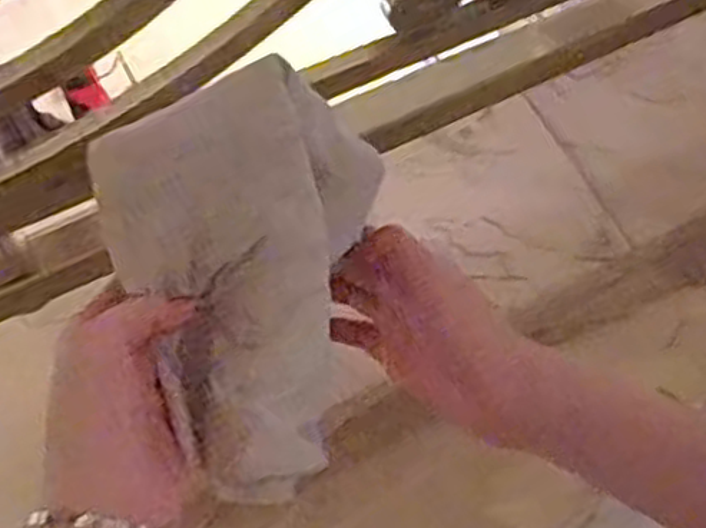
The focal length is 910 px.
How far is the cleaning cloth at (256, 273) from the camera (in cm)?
38.8
